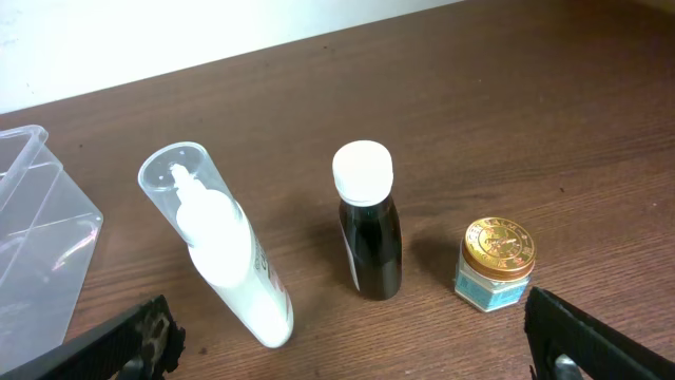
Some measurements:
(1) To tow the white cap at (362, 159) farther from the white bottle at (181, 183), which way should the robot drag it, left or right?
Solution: Right
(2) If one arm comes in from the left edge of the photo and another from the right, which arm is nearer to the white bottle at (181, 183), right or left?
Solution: Left
